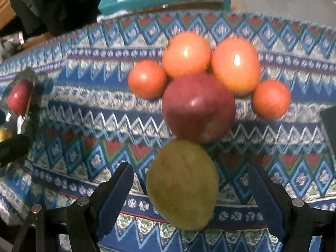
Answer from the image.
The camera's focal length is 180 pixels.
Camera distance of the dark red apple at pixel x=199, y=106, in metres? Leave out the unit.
0.149
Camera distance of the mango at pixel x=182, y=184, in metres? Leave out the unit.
0.129
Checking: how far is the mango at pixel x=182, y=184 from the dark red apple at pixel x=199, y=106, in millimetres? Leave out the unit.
65
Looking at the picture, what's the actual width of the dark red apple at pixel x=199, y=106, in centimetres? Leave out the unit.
6.9
